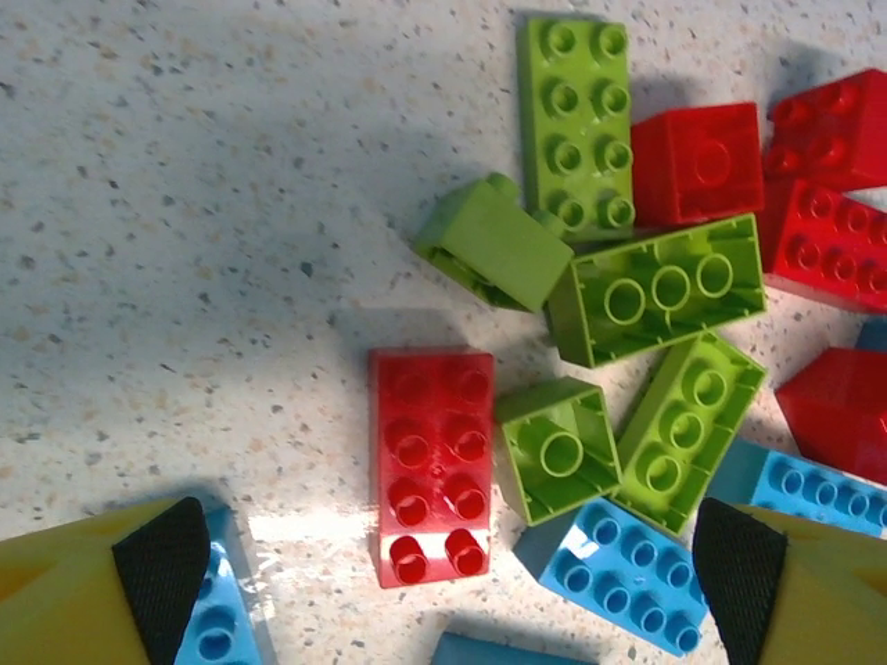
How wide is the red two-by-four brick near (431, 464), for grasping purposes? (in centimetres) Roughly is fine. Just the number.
3
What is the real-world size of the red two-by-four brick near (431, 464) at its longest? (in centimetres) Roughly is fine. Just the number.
6
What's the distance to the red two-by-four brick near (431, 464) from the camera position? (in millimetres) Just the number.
146
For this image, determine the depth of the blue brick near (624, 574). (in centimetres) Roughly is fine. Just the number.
17
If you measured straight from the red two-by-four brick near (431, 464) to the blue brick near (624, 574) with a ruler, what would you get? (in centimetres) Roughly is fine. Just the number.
7
